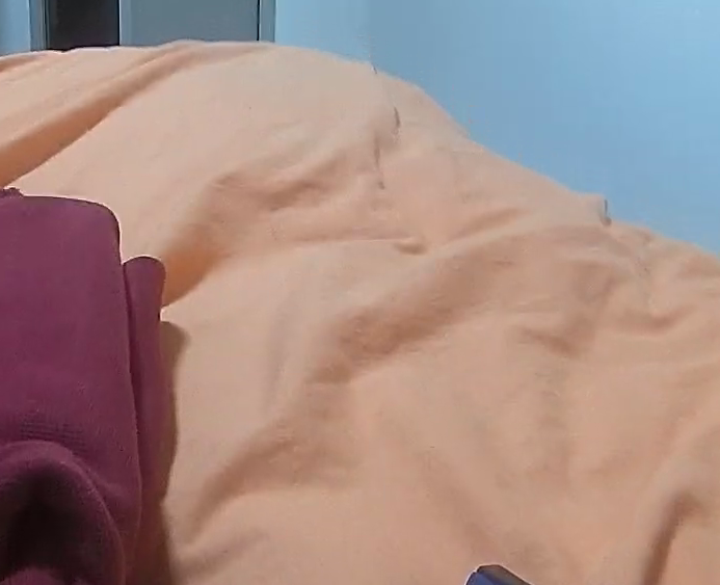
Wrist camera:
What's the z-distance of point (295, 275) from the camera?
305 mm or so.
camera to point (499, 63) distance pls
About 2110 mm from the camera.
Work out how far point (340, 138) is from the camera's viewpoint.
It's roughly 454 mm from the lens.
For this photo, is point (234, 498) or point (247, 282) closer to the camera?
Point (234, 498).
